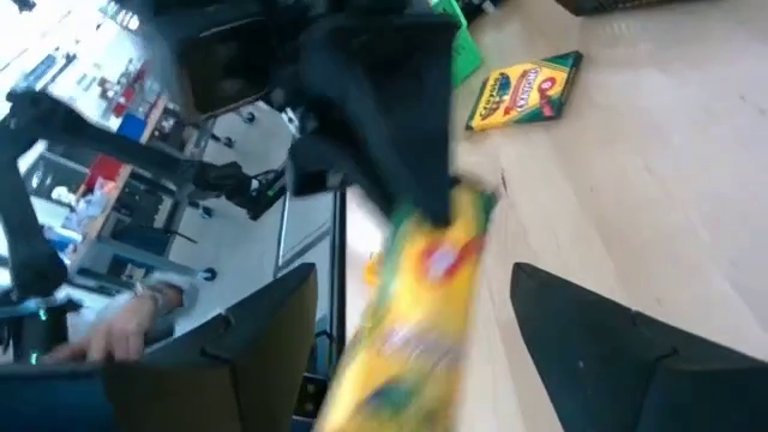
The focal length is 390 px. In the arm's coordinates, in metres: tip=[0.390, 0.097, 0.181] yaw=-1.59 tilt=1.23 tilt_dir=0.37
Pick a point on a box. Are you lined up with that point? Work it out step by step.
Box: at (408, 324)
Where the gripper would land if lowered vertically: (661, 406)
Gap right in the picture: about -0.017 m
Gap up in the picture: about -0.003 m
Picture right, in the arm's axes = (cos(yaw), sin(yaw)) = (cos(-1.59), sin(-1.59)) = (-0.019, -1.000)
Picture up, in the arm's axes = (-sin(yaw), cos(yaw)) = (1.000, -0.019)
Move = gap right * picture right + gap up * picture up = -0.017 * (-0.019, -1.000) + (-0.003) * (1.000, -0.019) = (-0.003, 0.017) m
Goal = tip + move = (0.390, 0.097) + (-0.003, 0.017) = (0.387, 0.114) m
Distance to move = sqrt((-0.003)^2 + 0.017^2) = 0.017 m
Lined up (within 0.02 m)? 0.017 < 0.02, so yes
